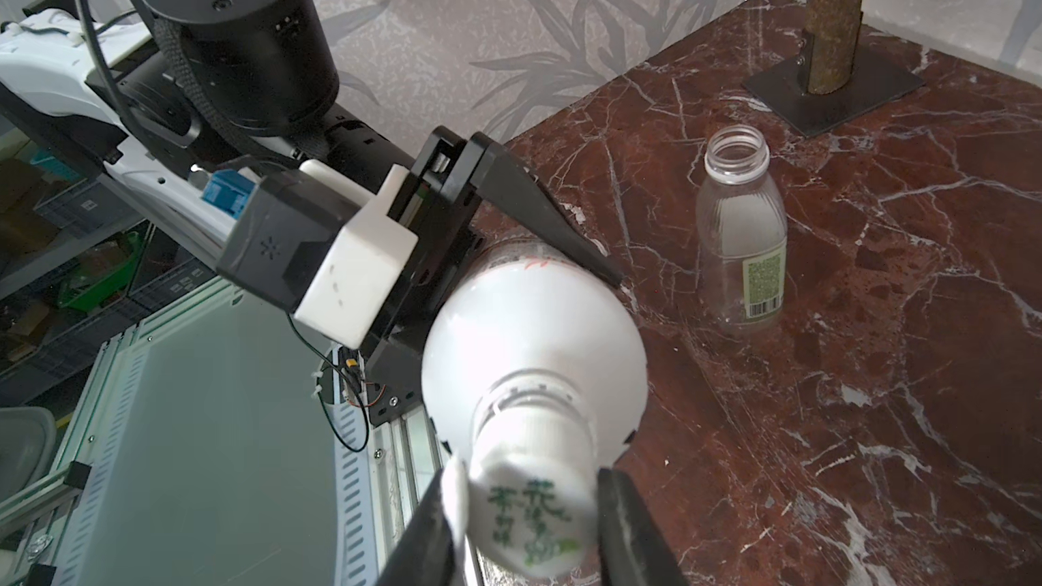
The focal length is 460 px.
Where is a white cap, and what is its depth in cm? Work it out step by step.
Location: (531, 462)
Edges: (470, 489), (596, 489)
Span in pixels = 596 - 470 = 126 px
Real span ≈ 2.3 cm
Distance from the camera = focal length · real span / span in pixels = 460 · 2.3 / 126 = 8.4 cm
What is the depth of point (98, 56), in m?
0.22
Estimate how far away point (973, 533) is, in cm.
30.0
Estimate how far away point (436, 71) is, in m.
0.74
